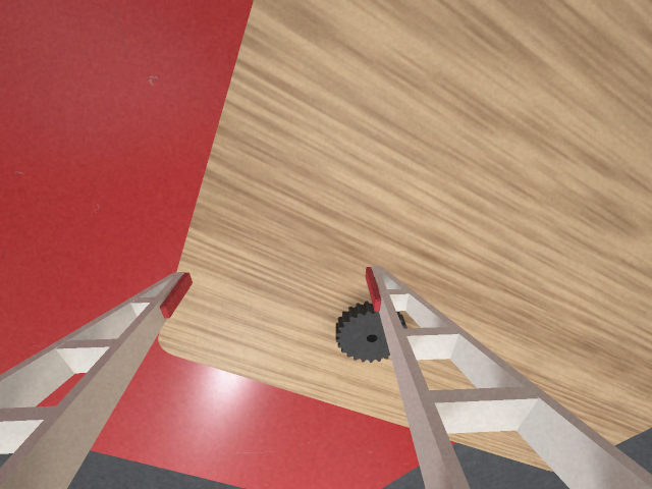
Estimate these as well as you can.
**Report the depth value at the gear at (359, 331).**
17.7 cm or so.

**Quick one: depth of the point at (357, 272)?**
16.7 cm from the camera.

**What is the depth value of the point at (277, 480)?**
30.9 cm, roughly.

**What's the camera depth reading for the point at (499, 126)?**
Estimated at 12.6 cm.

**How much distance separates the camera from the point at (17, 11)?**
10.7 cm.

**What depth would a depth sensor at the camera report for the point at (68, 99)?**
About 12.2 cm.

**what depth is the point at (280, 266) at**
It's 16.5 cm away.

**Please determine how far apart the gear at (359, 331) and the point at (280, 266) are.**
roughly 7.0 cm

